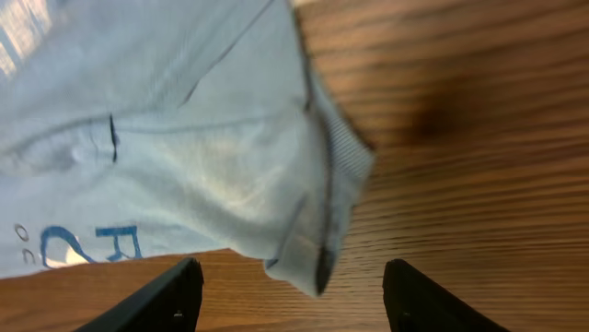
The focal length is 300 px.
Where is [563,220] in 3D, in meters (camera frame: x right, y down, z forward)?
(0.115, 0.024, 0.126)

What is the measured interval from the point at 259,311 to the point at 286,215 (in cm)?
7.9

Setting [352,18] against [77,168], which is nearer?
[352,18]

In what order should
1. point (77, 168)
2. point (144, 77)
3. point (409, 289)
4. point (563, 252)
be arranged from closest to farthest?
point (409, 289) → point (563, 252) → point (144, 77) → point (77, 168)

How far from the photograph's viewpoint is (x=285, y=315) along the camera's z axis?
189 mm

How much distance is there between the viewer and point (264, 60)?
14.0cm

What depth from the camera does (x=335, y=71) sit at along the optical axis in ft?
0.437

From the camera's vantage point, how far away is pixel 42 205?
0.223 m

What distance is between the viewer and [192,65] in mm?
151

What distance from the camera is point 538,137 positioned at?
4.67 inches

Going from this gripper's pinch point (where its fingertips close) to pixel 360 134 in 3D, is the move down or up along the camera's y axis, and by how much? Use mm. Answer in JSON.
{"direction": "up", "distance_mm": 49}

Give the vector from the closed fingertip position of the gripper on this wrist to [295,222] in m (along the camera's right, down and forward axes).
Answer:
(0.002, -0.004, 0.066)

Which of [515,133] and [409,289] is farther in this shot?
[515,133]

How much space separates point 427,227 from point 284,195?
7.2cm

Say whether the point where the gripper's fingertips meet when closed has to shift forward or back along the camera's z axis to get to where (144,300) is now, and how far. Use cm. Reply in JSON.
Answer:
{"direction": "back", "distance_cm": 3.0}

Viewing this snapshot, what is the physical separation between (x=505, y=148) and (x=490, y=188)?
0.019 m

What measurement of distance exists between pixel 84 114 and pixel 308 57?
0.144 m

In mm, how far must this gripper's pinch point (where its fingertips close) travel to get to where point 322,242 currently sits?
68

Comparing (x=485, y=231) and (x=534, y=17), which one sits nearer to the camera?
(x=534, y=17)

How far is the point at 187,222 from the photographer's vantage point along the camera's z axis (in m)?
0.181

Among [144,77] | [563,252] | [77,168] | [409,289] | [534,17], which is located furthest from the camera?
[77,168]

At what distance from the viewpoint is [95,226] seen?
21.3 cm

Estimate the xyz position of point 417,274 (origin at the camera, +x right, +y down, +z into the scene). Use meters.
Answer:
(0.033, 0.029, 0.078)

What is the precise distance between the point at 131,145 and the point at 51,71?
0.067 metres

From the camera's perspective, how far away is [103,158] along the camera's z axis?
0.614 ft

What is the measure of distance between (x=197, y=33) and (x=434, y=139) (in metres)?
0.121

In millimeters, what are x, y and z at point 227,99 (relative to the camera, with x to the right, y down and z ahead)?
(-32, -33, 151)
